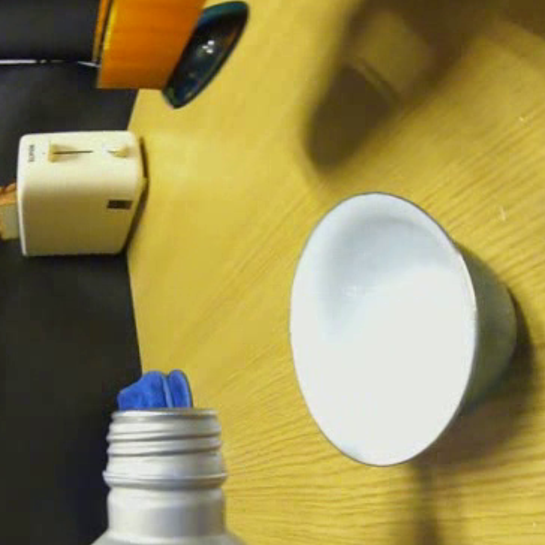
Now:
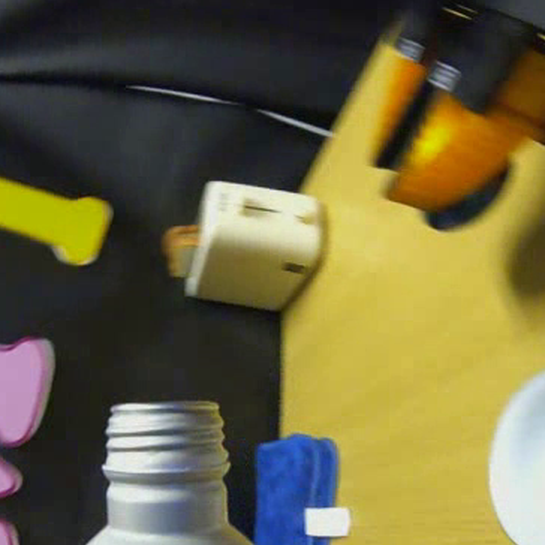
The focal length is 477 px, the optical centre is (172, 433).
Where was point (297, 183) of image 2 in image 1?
[122, 124]
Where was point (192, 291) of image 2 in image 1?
[24, 250]
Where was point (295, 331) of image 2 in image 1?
[137, 269]
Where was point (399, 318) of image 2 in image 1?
[212, 228]
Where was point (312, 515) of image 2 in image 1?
hidden
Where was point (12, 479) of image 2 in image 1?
out of view
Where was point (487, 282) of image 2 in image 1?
[285, 162]
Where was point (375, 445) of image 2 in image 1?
[217, 366]
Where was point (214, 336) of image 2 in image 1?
[58, 291]
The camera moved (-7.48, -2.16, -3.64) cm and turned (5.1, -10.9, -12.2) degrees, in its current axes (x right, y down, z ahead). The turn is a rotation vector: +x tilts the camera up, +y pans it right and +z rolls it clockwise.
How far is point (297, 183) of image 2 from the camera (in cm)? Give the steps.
In image 1: (122, 124)
Lens distortion: too large to triangulate
Depth by eye ≈ 81.3 cm
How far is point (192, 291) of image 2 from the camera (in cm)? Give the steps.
In image 1: (24, 250)
Lens distortion: too large to triangulate
Depth by eye ≈ 74.2 cm
